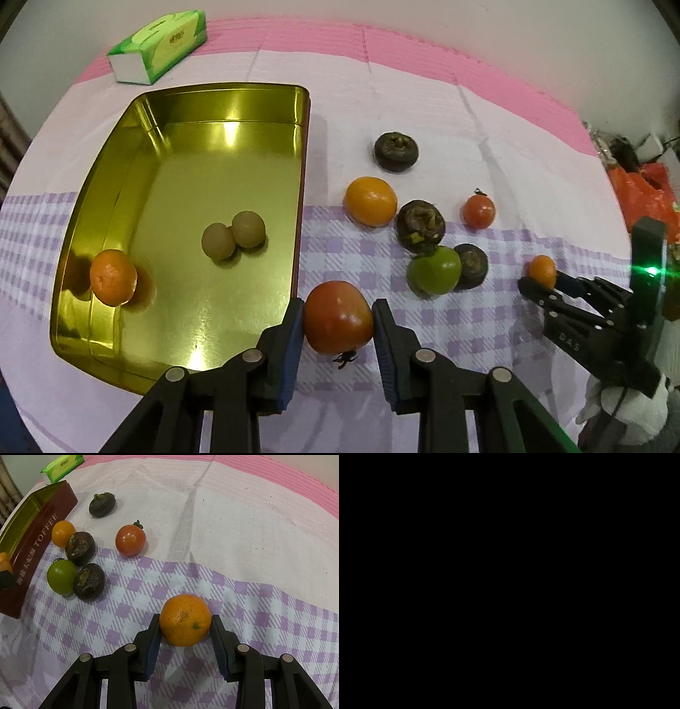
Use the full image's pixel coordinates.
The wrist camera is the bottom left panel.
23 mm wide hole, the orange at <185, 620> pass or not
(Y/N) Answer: N
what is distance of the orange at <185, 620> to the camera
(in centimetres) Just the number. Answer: 9.7
